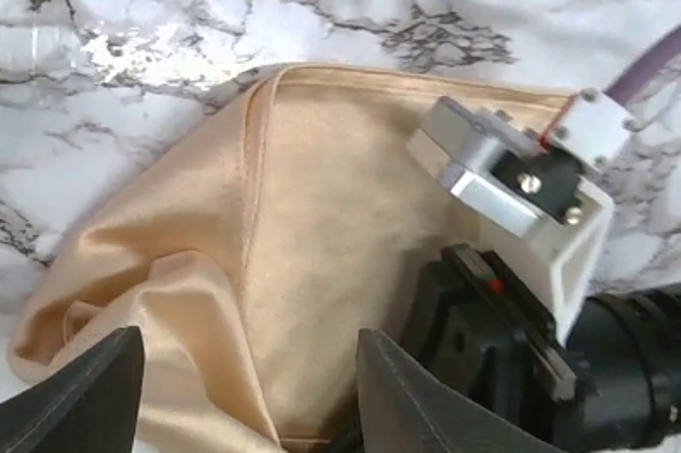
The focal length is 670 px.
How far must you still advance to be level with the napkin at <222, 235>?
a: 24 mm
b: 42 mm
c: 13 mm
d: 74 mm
d: 74 mm

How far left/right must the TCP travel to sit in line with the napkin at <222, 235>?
13 mm left

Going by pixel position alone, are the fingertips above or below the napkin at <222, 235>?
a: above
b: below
b: below

